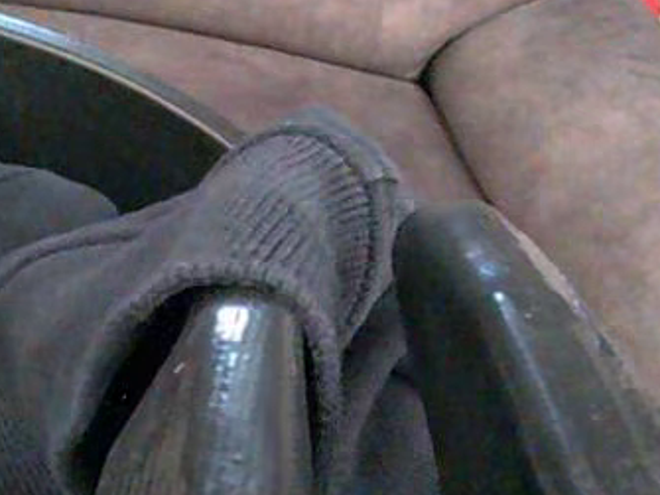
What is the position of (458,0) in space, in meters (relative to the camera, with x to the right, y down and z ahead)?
(0.140, -0.274, 0.935)

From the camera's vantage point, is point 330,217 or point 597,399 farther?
point 330,217

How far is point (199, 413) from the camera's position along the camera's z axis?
2.37 inches

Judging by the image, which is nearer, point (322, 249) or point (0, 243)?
point (322, 249)

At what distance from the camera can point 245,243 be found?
2.93 inches

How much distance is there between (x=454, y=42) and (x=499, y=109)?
12.9 cm

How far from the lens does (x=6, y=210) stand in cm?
20.0

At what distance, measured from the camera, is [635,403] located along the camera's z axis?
68 mm

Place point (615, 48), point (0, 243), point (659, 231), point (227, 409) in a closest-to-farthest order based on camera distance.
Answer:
point (227, 409), point (0, 243), point (659, 231), point (615, 48)

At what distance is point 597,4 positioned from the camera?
0.964m

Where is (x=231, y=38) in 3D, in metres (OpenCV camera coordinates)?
(-0.108, -0.229, 0.885)

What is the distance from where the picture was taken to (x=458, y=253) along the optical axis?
0.283 ft

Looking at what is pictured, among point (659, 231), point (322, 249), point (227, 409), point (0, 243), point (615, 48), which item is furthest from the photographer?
point (615, 48)

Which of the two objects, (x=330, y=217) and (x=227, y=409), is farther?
(x=330, y=217)

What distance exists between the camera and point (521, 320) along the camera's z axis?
74 millimetres

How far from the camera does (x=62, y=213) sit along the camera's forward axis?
20.9cm

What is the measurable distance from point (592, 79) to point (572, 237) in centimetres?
20.1

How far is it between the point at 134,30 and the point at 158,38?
0.026m

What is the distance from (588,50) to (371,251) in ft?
2.840

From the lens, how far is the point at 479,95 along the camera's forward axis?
0.905 m

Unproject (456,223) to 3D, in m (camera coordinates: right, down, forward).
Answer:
(0.014, -0.003, 0.092)

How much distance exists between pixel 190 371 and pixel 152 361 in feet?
0.036
